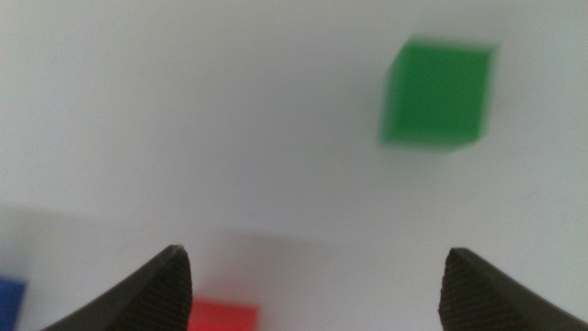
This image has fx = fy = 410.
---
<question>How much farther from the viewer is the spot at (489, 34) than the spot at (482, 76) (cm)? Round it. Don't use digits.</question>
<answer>Five centimetres.</answer>
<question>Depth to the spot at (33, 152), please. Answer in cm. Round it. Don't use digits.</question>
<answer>Twenty-nine centimetres.</answer>
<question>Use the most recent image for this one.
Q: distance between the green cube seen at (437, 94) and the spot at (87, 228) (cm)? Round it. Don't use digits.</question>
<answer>Twenty-four centimetres.</answer>
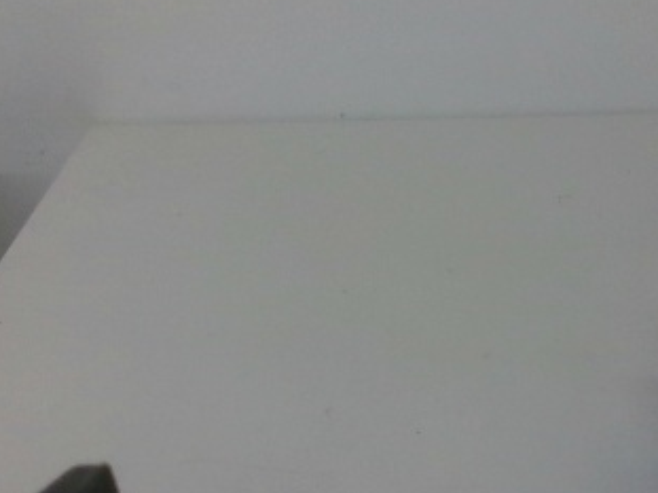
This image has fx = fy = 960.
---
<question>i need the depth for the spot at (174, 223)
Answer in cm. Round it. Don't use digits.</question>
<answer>Fifty-three centimetres.</answer>
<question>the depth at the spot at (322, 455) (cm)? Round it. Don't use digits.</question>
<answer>Thirty-six centimetres.</answer>
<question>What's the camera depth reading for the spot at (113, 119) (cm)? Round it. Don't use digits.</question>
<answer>Sixty-five centimetres.</answer>
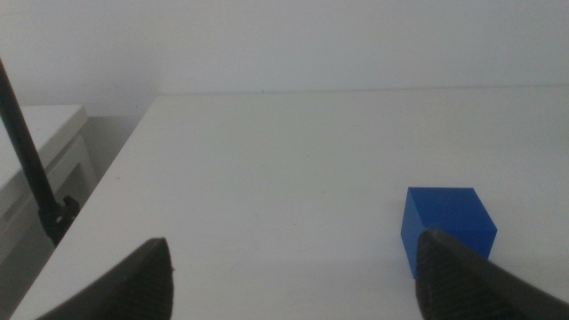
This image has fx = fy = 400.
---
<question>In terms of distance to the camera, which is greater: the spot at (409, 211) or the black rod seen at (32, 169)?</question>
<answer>The black rod seen at (32, 169).</answer>
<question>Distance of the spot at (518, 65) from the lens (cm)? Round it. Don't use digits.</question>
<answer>Sixty centimetres.</answer>
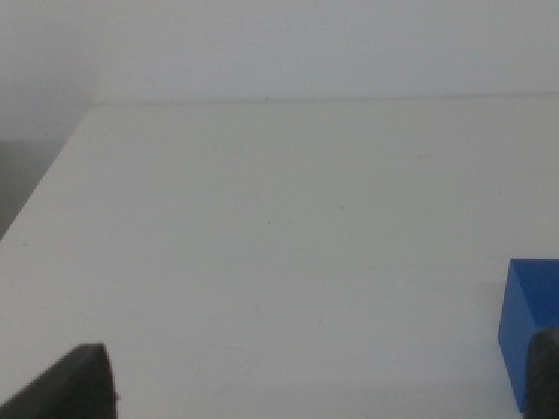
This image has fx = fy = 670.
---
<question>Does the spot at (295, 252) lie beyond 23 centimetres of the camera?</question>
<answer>Yep.</answer>
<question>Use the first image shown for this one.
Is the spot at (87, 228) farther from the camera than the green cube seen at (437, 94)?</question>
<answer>Yep.</answer>
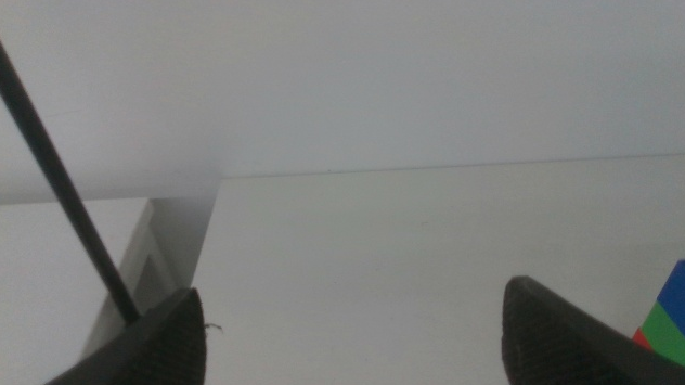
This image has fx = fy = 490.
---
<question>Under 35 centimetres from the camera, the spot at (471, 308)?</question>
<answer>Nope.</answer>
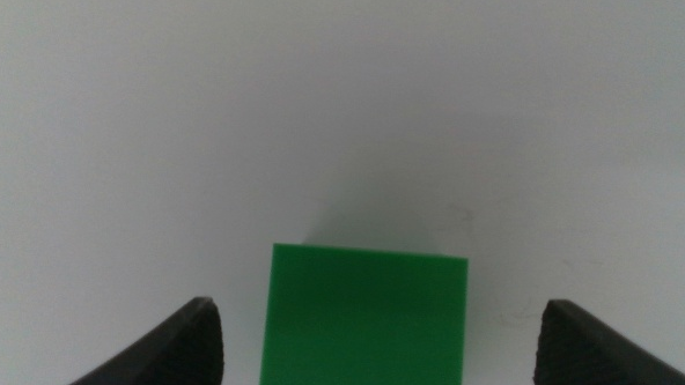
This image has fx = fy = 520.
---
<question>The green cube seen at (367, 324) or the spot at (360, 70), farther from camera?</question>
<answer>The spot at (360, 70).</answer>
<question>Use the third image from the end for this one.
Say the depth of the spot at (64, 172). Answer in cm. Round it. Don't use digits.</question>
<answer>Fifty-four centimetres.</answer>
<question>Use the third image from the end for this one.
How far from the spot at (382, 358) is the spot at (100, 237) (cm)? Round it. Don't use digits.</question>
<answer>Twenty-one centimetres.</answer>
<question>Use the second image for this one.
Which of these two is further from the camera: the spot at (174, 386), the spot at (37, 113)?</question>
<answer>The spot at (37, 113).</answer>
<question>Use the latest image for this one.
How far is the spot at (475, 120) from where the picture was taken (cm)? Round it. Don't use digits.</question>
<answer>Eighteen centimetres.</answer>
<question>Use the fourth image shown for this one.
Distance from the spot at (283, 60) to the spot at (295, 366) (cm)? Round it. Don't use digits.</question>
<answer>Thirty-four centimetres.</answer>
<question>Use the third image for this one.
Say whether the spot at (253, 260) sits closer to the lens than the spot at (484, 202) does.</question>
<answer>Yep.</answer>
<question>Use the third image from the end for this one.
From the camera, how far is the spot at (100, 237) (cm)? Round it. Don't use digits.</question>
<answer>Forty-six centimetres.</answer>
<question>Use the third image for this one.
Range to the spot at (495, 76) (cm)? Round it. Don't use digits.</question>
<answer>Sixty-one centimetres.</answer>
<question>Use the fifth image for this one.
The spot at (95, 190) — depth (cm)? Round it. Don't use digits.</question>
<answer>Seventy-six centimetres.</answer>
